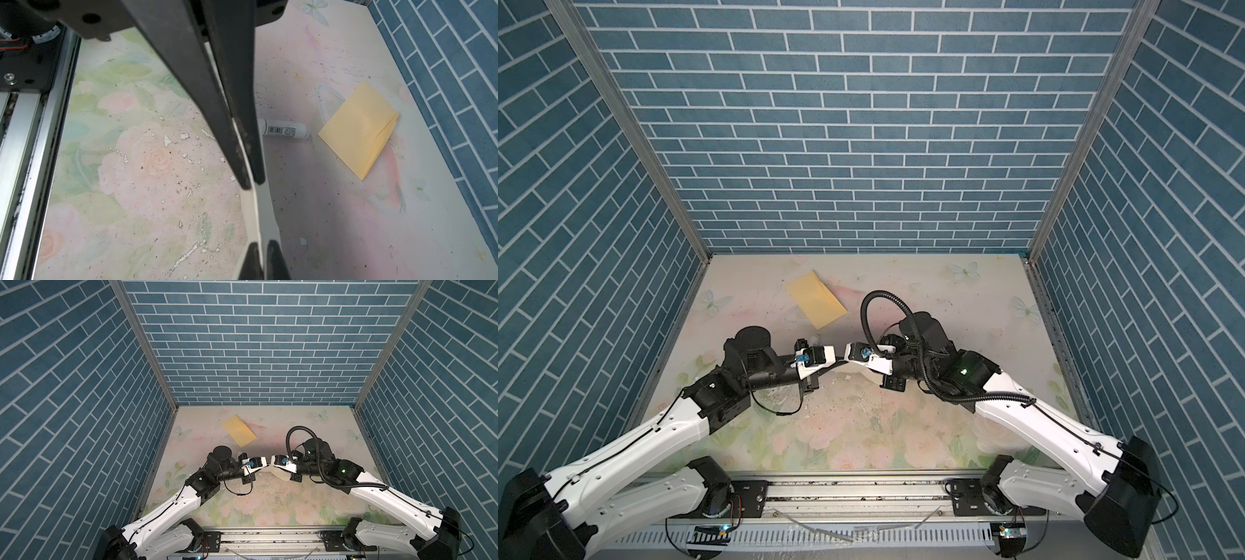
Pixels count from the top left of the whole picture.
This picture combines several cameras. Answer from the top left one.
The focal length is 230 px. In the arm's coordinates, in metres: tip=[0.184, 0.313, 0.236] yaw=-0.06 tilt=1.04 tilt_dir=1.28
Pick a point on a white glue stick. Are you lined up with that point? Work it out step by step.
White glue stick: pixel (285, 131)
Where the gripper would land, going straight down: (191, 263)
Offset right in the picture: about 0.124 m
Offset up in the picture: about 0.177 m
Picture right, in the arm's axes = (cos(yaw), sin(yaw)) = (cos(-0.06), sin(-0.06)) = (0.998, -0.060)
Picture up, in the arm's axes = (-sin(yaw), cos(yaw)) = (0.060, 0.998)
Move = offset right * picture right + offset up * picture up = 0.124 * (0.998, -0.060) + 0.177 * (0.060, 0.998) = (0.134, 0.169) m
Goal = tip + move = (0.184, 0.313) + (0.134, 0.169) = (0.318, 0.482) m
Length of the move = sqrt(0.134^2 + 0.169^2) = 0.216 m
Lined up (within 0.02 m)? 0.216 >= 0.02, so no
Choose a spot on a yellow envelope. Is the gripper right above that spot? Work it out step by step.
Yellow envelope: pixel (360, 128)
Where the gripper would land, going straight down: (191, 263)
Offset right in the picture: about 0.307 m
Offset up in the picture: about 0.224 m
Picture right, in the arm's axes = (cos(yaw), sin(yaw)) = (cos(-0.06), sin(-0.06)) = (0.998, -0.060)
Picture up, in the arm's axes = (-sin(yaw), cos(yaw)) = (0.060, 0.998)
Move = offset right * picture right + offset up * picture up = 0.307 * (0.998, -0.060) + 0.224 * (0.060, 0.998) = (0.320, 0.205) m
Goal = tip + move = (0.184, 0.313) + (0.320, 0.205) = (0.504, 0.518) m
Length of the move = sqrt(0.320^2 + 0.205^2) = 0.380 m
Lined up (within 0.02 m)? 0.380 >= 0.02, so no
